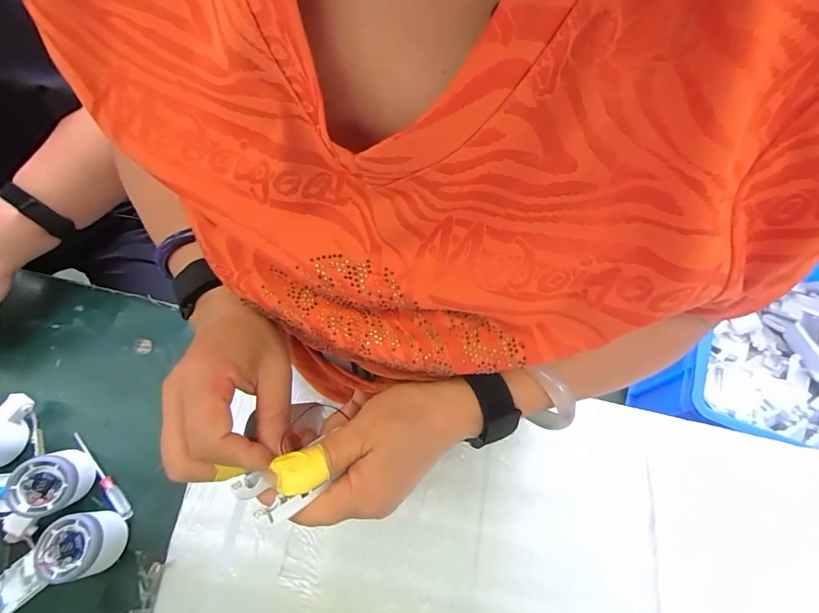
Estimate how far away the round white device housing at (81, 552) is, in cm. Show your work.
Edge pixels: (34, 555), (129, 534)
Physical span across the view: about 9.9 cm
Span in pixels = sqrt((129 - 34)^2 + (555 - 534)^2) = 97 px
Focal length: about 400 px
Distance from the camera = focal length * physical span / span in pixels = 400 * 9.9 / 97 = 40.8 cm
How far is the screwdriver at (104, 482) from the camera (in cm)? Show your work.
Edge pixels: (73, 433), (129, 519)
Physical span across the view: about 11.5 cm
Span in pixels = sqrt((129 - 73)^2 + (519 - 433)^2) = 103 px
Distance from the camera = focal length * physical span / span in pixels = 400 * 11.5 / 103 = 44.7 cm
